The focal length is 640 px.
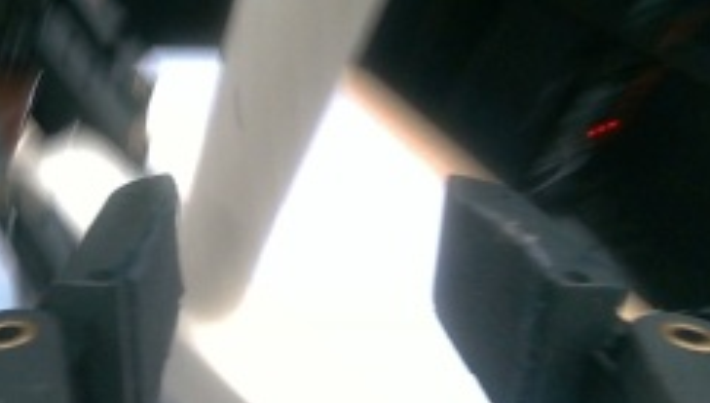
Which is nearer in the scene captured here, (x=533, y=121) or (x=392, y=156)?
(x=392, y=156)

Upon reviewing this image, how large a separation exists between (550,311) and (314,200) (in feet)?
1.47

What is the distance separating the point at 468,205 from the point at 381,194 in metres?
0.47

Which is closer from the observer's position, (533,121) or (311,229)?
(311,229)

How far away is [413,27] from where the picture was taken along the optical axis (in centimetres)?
164.1

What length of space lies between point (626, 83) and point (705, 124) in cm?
24.7

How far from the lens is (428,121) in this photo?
1.78m

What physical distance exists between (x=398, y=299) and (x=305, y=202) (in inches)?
4.45

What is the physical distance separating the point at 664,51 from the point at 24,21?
5.181ft

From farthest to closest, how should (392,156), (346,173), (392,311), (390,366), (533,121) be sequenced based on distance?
(533,121) > (392,156) > (346,173) > (392,311) > (390,366)

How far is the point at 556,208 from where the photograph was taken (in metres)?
2.06

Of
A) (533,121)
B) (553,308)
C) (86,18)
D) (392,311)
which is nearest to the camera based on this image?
(553,308)

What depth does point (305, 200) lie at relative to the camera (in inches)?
20.48

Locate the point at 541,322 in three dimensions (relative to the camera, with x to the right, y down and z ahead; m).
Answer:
(0.022, 0.015, 0.081)

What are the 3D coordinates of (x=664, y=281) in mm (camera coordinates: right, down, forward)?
(816, 216, 1834)

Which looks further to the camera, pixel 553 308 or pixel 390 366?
pixel 390 366

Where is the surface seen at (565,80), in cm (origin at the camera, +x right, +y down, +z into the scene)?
(54.0, -31.8, 176.5)

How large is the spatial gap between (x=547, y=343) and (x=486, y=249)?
0.02 meters

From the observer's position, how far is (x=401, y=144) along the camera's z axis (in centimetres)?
67.5

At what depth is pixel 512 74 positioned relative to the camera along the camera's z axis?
172.2 cm

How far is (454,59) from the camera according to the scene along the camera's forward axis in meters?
1.69

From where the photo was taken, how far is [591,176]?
200.5 cm

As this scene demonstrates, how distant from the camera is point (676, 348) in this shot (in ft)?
0.24
